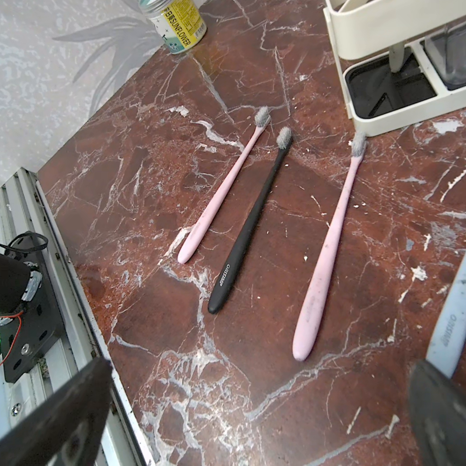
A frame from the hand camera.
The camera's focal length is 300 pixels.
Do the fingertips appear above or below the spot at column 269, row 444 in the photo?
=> In the photo, the fingertips are above the spot at column 269, row 444.
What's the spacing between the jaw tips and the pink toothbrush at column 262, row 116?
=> The gap is 28.2 cm.
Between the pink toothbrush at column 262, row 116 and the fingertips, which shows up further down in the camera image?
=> The fingertips are further down in the camera image.
